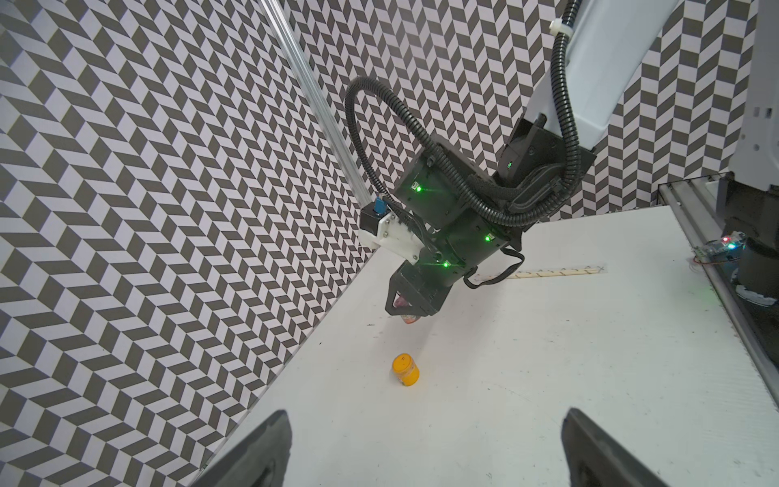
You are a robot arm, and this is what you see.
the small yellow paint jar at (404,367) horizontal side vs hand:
left
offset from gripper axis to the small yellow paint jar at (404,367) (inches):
0.5 left, 8.9 down
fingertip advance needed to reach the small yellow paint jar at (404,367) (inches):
9.1
